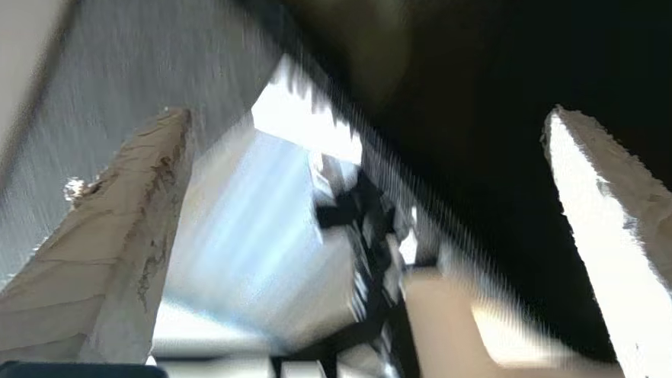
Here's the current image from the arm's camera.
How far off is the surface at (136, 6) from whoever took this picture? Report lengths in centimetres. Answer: Roughly 63.6 centimetres from the viewpoint.
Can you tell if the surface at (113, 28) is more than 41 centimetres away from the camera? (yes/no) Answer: Yes.
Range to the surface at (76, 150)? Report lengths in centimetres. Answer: That's 74.2 centimetres.
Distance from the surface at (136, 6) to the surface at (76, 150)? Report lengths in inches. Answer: I get 9.9 inches.
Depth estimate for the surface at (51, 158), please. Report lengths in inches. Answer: Close to 29.3 inches.
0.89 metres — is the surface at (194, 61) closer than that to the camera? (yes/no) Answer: Yes.
